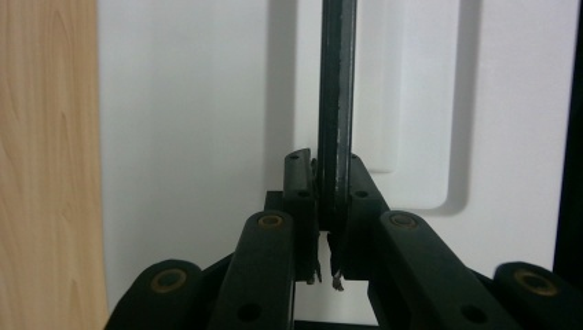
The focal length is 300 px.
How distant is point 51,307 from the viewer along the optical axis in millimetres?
325

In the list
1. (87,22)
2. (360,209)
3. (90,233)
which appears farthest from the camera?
(90,233)

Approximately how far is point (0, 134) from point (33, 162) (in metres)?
0.043

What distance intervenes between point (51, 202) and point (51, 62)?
0.143 meters

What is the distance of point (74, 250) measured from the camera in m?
0.316

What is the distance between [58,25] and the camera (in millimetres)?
291

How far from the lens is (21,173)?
307 mm

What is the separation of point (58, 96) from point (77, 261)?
174 millimetres

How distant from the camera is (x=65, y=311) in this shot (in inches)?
12.78

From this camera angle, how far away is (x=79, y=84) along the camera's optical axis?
0.296 m

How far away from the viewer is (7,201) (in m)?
0.311

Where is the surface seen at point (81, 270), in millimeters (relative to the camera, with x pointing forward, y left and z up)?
(318, 226, -113)

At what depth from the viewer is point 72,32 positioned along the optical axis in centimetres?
29.1

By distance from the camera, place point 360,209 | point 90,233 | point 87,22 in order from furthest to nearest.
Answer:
point 90,233
point 87,22
point 360,209

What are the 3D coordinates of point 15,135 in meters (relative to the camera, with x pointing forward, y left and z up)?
(0.303, 0.283, 0.031)

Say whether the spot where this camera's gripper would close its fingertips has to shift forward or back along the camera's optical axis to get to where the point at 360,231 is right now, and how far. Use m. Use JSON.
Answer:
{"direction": "back", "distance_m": 0.034}

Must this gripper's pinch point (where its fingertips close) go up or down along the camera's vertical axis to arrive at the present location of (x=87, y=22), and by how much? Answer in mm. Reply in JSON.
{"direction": "up", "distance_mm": 147}

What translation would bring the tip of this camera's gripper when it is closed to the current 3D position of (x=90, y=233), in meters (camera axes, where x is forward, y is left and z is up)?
(0.200, 0.223, -0.064)

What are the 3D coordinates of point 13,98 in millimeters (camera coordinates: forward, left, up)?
(300, 282, 68)

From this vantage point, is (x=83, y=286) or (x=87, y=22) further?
(x=83, y=286)

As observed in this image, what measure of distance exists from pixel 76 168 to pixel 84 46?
0.123 meters

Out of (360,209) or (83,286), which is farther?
(83,286)

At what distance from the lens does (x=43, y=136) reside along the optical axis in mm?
303

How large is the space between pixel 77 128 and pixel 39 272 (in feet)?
0.541

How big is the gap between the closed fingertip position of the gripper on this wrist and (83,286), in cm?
33.7

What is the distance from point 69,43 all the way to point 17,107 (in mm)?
86

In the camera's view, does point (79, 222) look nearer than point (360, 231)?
No
